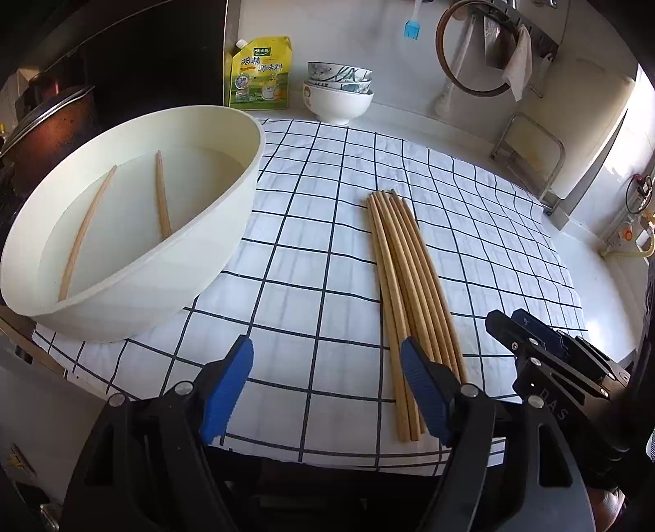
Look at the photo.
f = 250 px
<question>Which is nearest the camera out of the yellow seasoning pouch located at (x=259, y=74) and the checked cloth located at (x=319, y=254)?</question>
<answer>I'd say the checked cloth.</answer>
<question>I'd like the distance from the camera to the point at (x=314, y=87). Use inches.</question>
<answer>I'd estimate 13.5 in.</answer>
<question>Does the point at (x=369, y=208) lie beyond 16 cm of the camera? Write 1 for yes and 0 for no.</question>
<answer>1</answer>
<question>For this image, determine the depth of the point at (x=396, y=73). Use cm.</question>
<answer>Its depth is about 39.8 cm.</answer>
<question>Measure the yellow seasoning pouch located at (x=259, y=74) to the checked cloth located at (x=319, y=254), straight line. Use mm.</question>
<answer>Somewhere around 453 mm.</answer>
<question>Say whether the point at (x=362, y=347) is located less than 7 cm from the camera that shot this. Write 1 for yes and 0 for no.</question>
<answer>0</answer>
